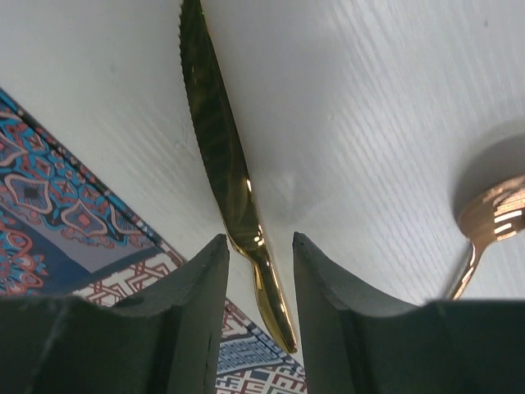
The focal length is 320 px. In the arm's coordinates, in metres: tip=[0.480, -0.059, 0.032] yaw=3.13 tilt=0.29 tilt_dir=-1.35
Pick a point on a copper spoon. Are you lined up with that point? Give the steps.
Copper spoon: pixel (493, 217)
Going straight down, the gripper lands at: (261, 225)
Error right in the picture ≈ 0.100 m
Error up in the picture ≈ 0.016 m
Picture right, in the arm's axes = (cos(yaw), sin(yaw)) = (cos(3.13), sin(3.13)) = (-1.000, 0.012)
Picture up, in the arm's axes = (-sin(yaw), cos(yaw)) = (-0.012, -1.000)
Move = error right · picture right + error up · picture up = 0.100 · (-1.000, 0.012) + 0.016 · (-0.012, -1.000) = (-0.100, -0.015) m
New position = tip + move = (0.480, -0.059) + (-0.100, -0.015) = (0.380, -0.074) m
Distance to move = √((-0.100)² + (-0.015)²) = 0.101 m
Lined up (within 0.02 m)? 0.101 ≥ 0.02, so no
